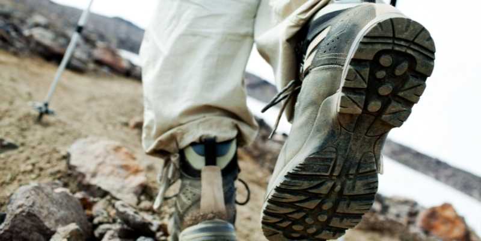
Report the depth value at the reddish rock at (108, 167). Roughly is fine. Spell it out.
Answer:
Five feet
